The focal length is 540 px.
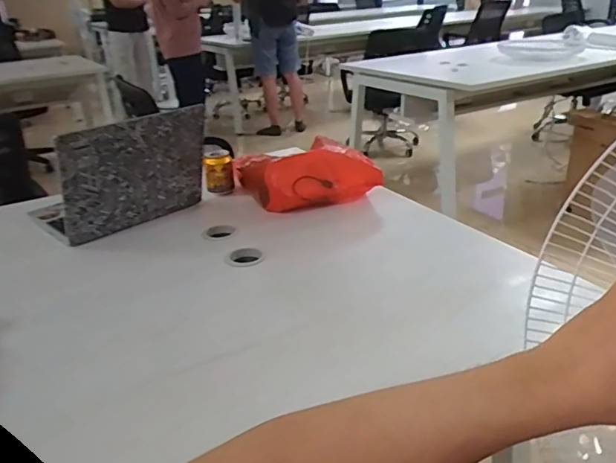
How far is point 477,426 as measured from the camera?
351mm

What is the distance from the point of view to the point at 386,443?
36.3 centimetres

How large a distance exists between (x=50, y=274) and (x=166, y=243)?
19.8cm

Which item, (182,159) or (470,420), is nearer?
(470,420)

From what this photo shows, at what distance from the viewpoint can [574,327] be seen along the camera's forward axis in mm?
352

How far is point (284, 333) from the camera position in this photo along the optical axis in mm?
748

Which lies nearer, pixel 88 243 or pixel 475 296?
pixel 475 296

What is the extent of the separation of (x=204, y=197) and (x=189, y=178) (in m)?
0.07

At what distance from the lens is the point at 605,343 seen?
0.31 metres

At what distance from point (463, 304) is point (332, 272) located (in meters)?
0.22

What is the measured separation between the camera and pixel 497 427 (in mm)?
348

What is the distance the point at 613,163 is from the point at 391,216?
1.930ft

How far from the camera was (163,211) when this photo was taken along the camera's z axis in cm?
115.0

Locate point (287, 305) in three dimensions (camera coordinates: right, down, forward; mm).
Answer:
(-32, 113, 822)

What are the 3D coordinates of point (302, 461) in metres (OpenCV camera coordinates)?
(-0.004, 0.158, 0.370)

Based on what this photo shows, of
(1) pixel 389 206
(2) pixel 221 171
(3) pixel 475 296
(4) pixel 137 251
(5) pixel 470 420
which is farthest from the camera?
(2) pixel 221 171

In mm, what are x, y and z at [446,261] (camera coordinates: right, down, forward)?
(234, 51, 907)

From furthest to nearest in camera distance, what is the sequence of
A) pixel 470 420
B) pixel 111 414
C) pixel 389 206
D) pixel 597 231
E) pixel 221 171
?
pixel 221 171
pixel 389 206
pixel 111 414
pixel 597 231
pixel 470 420

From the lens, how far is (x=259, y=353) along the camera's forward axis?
72.8 cm

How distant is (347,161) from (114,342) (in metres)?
0.62

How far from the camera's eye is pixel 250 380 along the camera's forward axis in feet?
2.44

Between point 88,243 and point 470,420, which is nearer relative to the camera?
point 470,420

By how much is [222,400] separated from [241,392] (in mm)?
27
